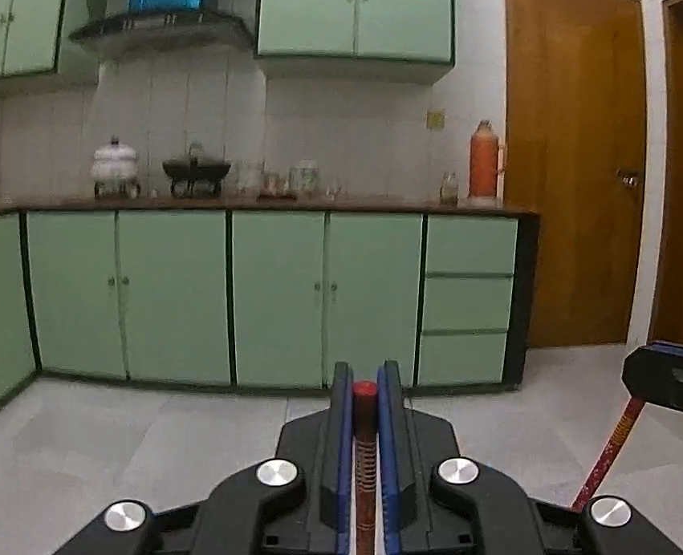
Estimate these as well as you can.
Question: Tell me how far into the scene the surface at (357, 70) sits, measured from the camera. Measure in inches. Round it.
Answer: The camera is 78 in from the surface at (357, 70).

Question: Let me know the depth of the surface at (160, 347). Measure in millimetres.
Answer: Close to 1912 mm.

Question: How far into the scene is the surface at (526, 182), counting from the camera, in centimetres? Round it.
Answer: I'd say 234 cm.

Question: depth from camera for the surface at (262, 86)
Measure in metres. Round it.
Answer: Close to 2.20 m.

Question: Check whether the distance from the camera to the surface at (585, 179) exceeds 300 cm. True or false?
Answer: False.

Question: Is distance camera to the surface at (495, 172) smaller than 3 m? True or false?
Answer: True.

